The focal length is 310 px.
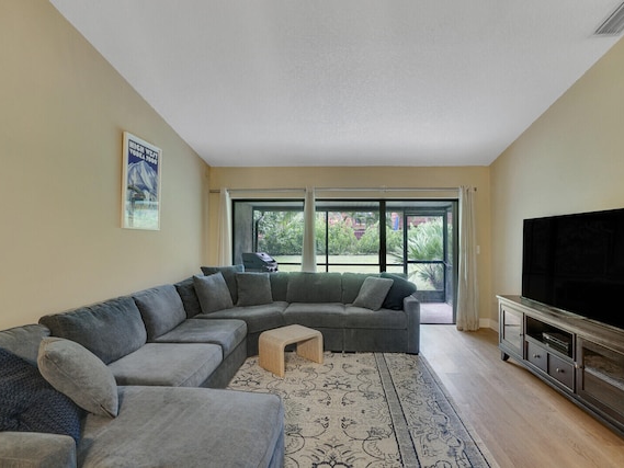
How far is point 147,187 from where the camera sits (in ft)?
10.6

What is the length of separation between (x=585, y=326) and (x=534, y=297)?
2.67 feet

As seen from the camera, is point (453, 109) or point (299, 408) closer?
point (299, 408)

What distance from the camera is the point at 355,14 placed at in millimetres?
2138

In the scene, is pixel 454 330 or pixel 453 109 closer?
pixel 453 109

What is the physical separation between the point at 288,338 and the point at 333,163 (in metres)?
2.67

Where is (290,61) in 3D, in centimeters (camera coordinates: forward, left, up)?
(259, 18, 143)

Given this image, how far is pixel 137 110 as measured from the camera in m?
3.09

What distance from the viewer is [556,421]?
7.04 ft

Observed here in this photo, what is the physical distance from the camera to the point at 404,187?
456 cm

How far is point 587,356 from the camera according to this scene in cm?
217

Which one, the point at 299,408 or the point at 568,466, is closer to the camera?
the point at 568,466

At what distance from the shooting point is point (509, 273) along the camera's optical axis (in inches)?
154

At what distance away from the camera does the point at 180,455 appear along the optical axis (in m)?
1.24

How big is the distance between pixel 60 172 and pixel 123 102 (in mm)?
1000

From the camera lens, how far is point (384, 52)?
7.99 ft

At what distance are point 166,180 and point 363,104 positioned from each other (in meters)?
2.35

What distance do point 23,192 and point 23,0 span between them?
45.5 inches

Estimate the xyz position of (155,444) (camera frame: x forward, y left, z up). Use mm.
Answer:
(1309, 646, -871)

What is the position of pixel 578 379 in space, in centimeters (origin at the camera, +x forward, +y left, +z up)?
(221, -195, -106)

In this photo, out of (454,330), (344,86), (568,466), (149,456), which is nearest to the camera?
(149,456)

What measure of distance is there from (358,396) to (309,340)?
0.90m

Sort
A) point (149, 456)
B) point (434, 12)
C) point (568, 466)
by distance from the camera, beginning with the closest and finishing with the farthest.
point (149, 456), point (568, 466), point (434, 12)
